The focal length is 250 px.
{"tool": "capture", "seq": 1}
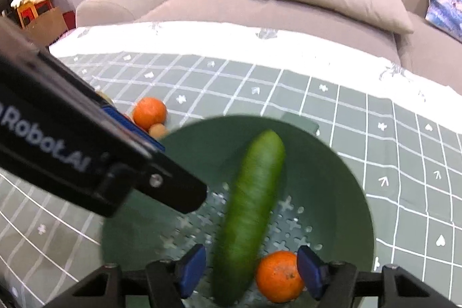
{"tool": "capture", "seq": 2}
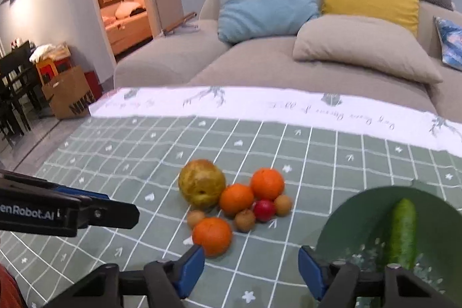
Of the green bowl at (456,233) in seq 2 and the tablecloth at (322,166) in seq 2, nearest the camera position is the green bowl.
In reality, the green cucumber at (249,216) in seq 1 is 0.037 m wide.
